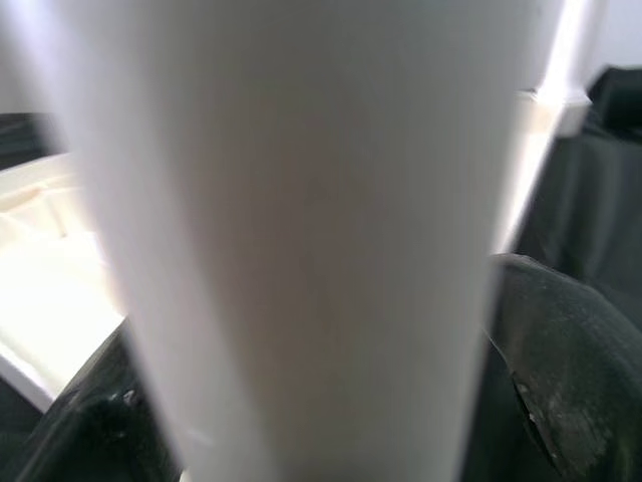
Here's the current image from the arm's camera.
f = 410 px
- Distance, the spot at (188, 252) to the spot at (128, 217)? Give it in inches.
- 0.9 inches.
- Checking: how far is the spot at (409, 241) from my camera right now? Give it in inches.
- 2.9 inches.
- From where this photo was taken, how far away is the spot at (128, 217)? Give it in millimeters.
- 62 millimeters.
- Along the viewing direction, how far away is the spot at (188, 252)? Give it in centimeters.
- 8.3 centimeters.
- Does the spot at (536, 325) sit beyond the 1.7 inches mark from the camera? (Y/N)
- Y.
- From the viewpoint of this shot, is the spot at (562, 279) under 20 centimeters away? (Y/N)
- Y.
